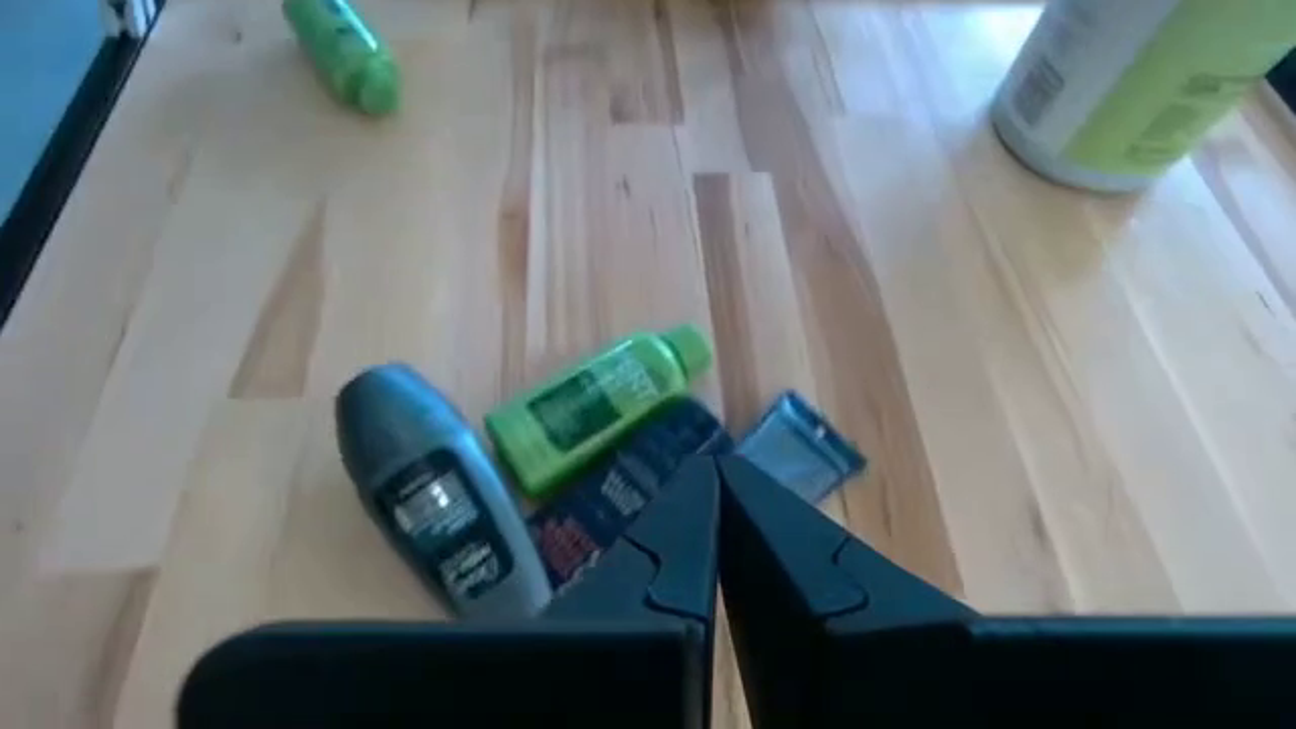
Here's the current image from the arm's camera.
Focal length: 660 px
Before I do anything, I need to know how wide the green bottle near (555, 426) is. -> Looks like 3.2 centimetres.
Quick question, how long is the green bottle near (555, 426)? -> It measures roughly 9.6 centimetres.
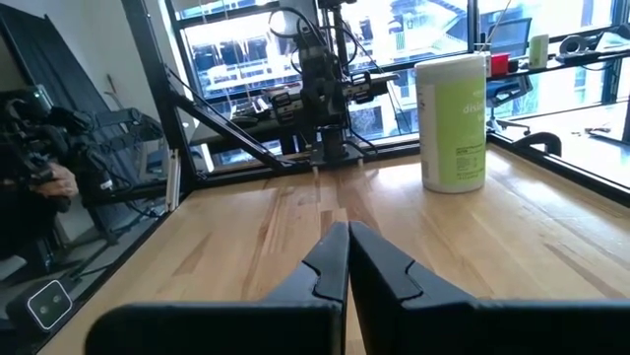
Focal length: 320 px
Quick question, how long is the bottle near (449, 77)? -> It measures roughly 21.3 centimetres.
